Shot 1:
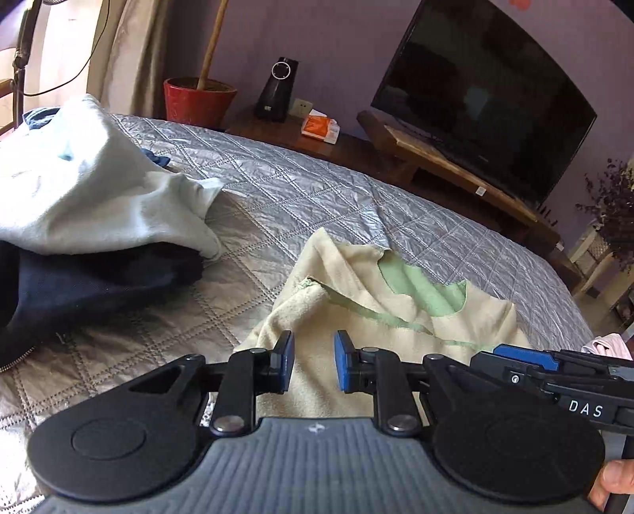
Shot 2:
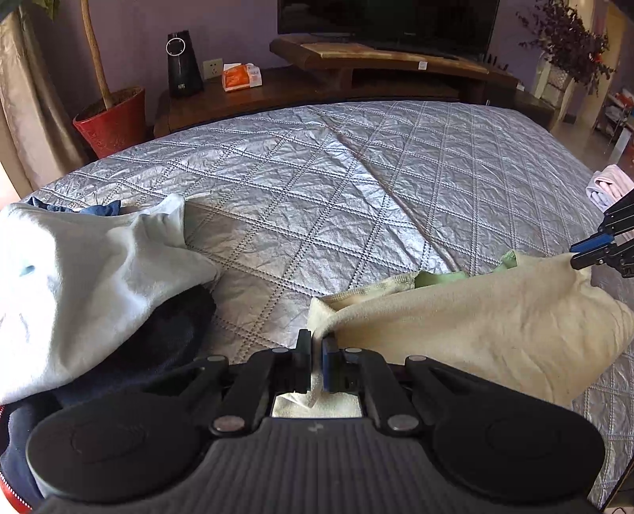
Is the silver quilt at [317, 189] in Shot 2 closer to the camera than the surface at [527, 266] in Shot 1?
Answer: Yes.
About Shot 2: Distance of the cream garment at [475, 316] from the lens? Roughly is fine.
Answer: 18 cm.
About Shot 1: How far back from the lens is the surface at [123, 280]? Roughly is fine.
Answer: 15 cm.
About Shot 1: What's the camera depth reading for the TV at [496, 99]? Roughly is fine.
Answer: 89 cm.
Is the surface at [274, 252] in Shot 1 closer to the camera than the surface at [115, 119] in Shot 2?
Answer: Yes.
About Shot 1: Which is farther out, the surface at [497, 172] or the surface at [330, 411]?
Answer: The surface at [497, 172].
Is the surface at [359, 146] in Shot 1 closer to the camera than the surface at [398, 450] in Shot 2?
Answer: No.
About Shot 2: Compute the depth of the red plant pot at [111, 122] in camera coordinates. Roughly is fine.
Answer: 63 cm.
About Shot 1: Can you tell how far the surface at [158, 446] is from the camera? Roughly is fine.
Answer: 5 cm.
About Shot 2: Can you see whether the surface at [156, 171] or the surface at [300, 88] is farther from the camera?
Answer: The surface at [300, 88].
